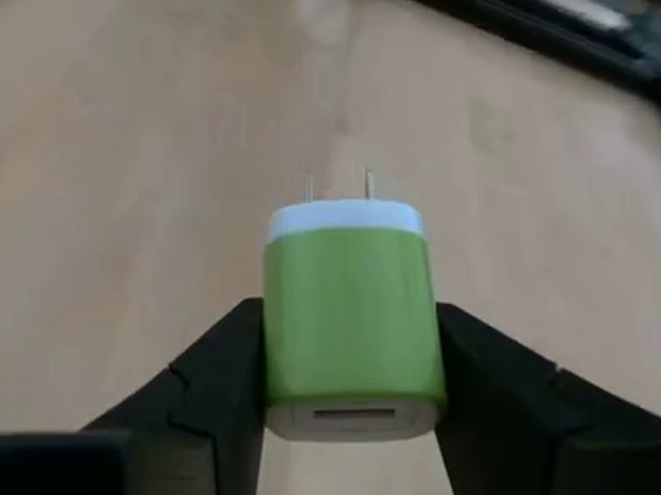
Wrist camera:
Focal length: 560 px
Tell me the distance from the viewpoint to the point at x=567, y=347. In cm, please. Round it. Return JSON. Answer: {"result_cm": 28}
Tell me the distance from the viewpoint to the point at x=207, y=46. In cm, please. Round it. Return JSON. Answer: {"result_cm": 32}
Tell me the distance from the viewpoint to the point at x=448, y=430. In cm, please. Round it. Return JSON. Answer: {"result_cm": 9}
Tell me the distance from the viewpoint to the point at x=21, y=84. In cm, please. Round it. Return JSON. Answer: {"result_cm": 25}
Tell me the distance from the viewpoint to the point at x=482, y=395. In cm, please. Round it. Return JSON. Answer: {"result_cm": 8}
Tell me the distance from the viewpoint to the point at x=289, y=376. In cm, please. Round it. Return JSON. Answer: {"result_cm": 8}
